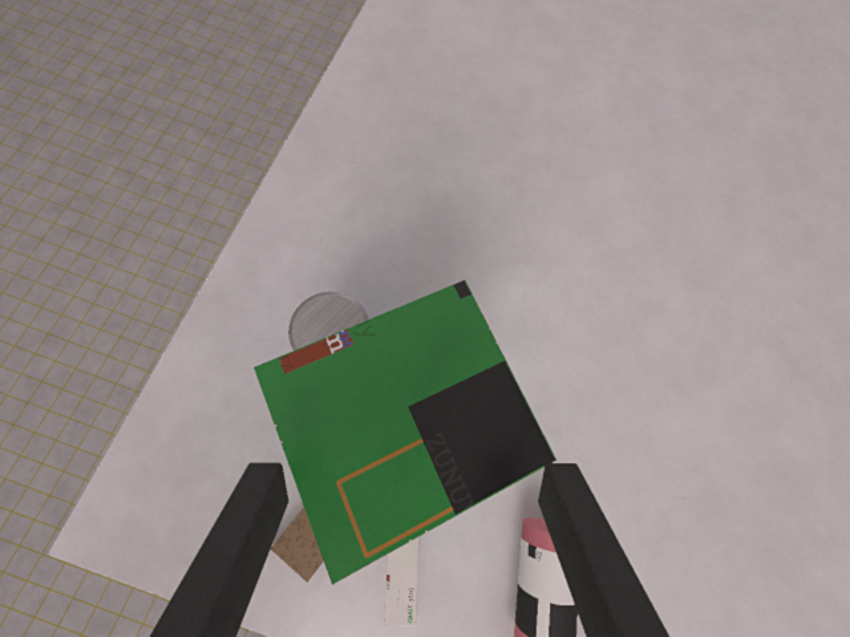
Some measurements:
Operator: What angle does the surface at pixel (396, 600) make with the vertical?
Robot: Approx. 90 degrees.
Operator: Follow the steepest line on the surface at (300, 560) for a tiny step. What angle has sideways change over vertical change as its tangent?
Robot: Approx. 90 degrees.
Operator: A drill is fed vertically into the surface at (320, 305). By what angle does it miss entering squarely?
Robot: Approx. 0 degrees.
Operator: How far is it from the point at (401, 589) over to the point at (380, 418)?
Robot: Approx. 11.6 in.
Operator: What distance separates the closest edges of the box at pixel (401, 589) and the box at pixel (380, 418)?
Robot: Approx. 1.9 in.
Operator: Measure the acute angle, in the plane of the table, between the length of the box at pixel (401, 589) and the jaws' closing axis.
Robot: Approx. 88 degrees.
